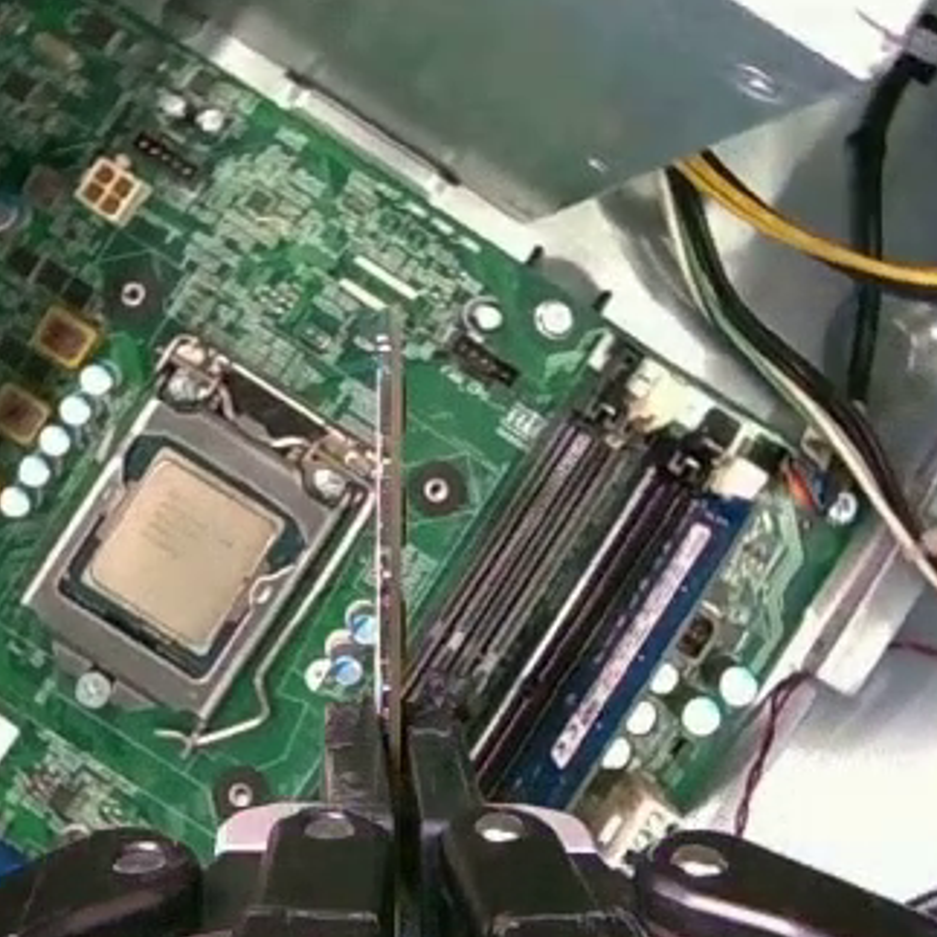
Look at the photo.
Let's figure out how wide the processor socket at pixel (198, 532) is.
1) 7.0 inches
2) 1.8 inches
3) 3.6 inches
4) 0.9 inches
2
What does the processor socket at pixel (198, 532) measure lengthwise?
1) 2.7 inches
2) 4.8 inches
1
